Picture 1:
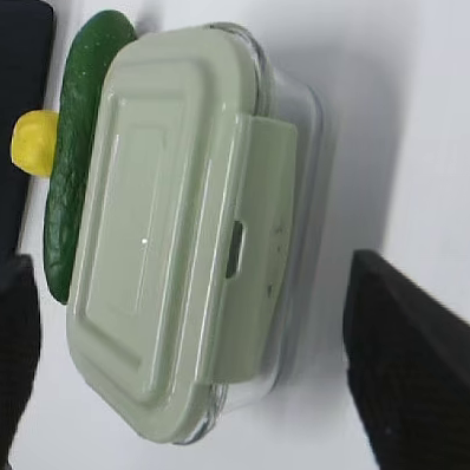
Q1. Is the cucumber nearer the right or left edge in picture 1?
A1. left

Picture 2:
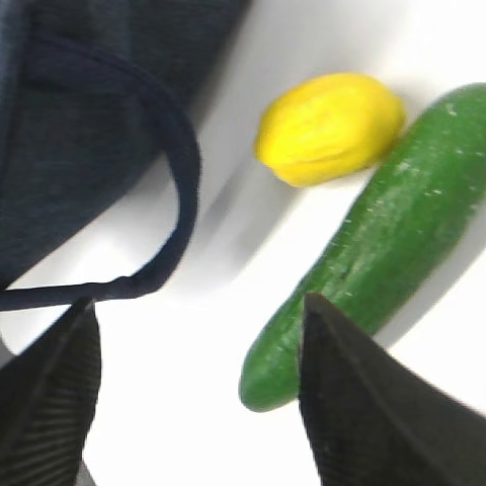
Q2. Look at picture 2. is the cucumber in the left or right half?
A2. right

